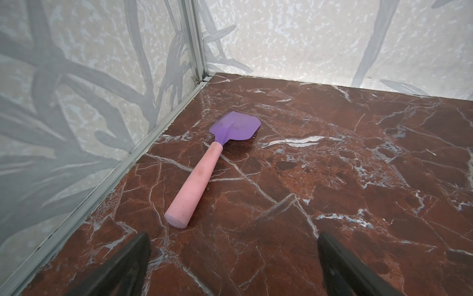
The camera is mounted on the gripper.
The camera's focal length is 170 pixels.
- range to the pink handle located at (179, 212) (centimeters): 17
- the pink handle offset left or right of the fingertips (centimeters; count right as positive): -6
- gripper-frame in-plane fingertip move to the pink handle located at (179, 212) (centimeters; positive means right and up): (-6, -4)
